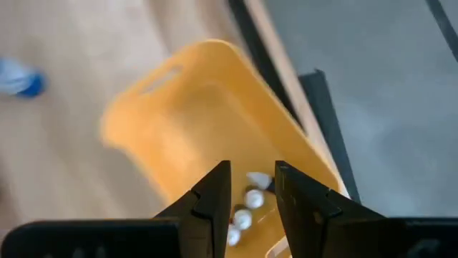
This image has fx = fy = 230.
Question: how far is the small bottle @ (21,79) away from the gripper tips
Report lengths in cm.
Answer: Around 28.4 cm to the small bottle @ (21,79).

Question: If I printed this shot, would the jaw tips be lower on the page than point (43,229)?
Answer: No.

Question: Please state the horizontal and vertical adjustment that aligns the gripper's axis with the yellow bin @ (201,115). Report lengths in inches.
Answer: To center the yellow bin @ (201,115) on the tool axis, the gripper moves 1.9 in left and 1.1 in down.

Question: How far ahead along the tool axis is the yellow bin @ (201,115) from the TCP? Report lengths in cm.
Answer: Around 17.6 cm to go.

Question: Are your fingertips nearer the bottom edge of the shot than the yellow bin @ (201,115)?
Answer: Yes.

